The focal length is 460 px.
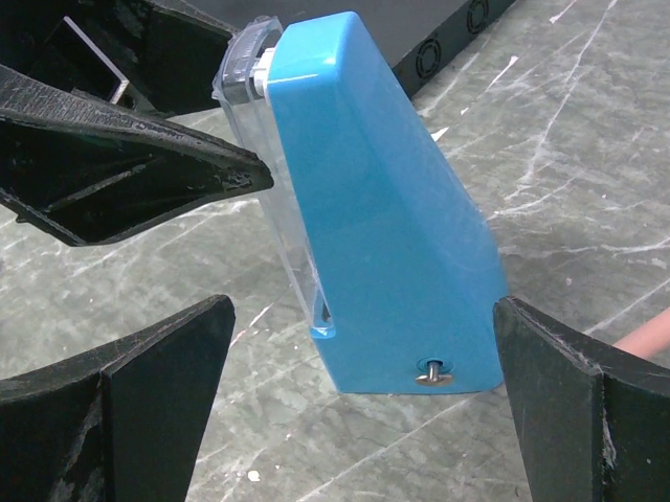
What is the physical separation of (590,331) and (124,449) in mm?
248

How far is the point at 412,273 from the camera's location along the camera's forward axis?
0.187 m

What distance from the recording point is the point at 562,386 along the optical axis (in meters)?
0.090

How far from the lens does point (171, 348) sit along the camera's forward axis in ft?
0.366

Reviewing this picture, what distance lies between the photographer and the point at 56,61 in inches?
7.24

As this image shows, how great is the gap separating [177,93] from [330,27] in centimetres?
8.9

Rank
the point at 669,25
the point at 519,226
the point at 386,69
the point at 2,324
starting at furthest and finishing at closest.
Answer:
the point at 2,324, the point at 669,25, the point at 519,226, the point at 386,69

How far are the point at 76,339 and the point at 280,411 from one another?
204 mm

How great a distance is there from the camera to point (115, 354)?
0.326ft

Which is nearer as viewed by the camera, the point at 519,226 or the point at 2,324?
the point at 519,226

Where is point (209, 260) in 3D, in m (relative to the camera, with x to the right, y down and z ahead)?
(-0.104, 0.008, 0.394)

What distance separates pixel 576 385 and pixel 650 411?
2.4 cm

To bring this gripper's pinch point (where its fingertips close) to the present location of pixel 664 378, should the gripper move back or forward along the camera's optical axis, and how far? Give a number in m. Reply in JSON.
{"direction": "back", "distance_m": 0.074}

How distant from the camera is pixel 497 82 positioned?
0.408 meters

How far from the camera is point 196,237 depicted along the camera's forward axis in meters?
0.417

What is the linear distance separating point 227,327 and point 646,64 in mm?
408

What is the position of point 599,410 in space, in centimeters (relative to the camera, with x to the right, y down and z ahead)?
(4.6, 2.8, 7.5)

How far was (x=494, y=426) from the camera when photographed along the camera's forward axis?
241 mm

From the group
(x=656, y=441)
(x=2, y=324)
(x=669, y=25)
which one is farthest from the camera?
(x=2, y=324)

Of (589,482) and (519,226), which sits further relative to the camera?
(519,226)

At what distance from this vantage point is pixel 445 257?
0.183 metres

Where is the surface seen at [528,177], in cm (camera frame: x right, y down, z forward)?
(14.7, -5.6, 33.2)

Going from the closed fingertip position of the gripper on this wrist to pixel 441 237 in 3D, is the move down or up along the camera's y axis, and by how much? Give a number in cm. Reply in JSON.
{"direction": "up", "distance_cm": 2.3}

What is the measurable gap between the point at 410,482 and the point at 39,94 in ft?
0.768

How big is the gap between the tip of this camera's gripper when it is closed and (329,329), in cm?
8.1

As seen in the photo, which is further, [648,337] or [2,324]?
[2,324]

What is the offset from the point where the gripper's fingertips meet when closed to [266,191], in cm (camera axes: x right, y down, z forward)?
(-3.4, -3.9, 1.9)
